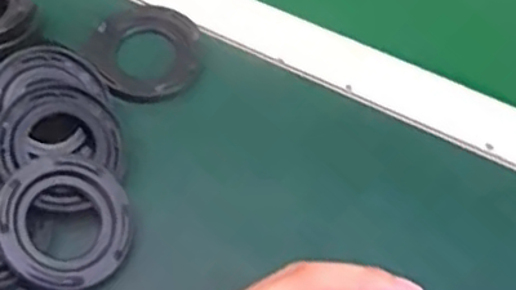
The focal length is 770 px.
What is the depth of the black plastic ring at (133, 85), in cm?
49.3
